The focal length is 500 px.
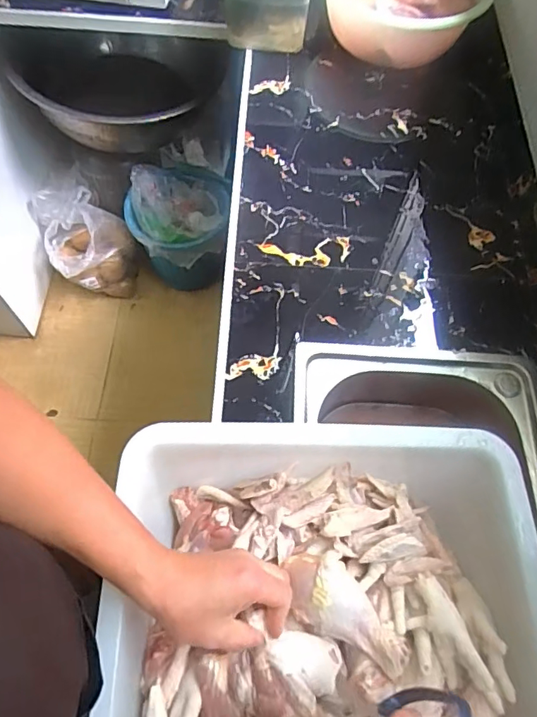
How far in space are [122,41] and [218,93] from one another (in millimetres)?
261

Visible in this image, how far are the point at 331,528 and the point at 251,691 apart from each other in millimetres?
154

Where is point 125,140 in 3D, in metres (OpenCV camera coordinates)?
(-0.301, -0.460, 1.055)

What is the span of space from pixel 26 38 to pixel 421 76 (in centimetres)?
68.0

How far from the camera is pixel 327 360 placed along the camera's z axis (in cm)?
67.5

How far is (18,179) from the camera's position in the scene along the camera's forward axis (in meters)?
1.183

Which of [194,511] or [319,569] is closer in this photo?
[319,569]

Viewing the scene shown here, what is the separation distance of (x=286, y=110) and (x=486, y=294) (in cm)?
43.8

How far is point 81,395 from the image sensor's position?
1.373 m

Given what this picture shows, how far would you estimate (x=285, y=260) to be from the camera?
2.392 ft

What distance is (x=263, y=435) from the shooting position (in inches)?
19.15

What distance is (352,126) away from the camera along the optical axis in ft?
2.555

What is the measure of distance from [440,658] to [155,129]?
100.4cm

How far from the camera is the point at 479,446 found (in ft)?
1.561

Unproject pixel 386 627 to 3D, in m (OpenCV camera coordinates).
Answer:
(0.109, 0.248, 0.462)

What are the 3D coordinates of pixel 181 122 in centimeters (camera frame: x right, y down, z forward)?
(-17.6, -47.8, 101.7)

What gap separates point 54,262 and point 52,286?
0.122 meters

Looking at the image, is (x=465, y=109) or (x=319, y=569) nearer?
(x=319, y=569)

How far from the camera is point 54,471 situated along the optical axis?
14.21 inches

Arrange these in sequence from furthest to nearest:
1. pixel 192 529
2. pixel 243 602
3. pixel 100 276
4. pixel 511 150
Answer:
pixel 100 276, pixel 511 150, pixel 192 529, pixel 243 602

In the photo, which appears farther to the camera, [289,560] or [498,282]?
[498,282]

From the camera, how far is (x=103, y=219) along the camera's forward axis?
126.8 cm

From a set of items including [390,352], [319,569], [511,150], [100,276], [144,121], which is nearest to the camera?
[319,569]
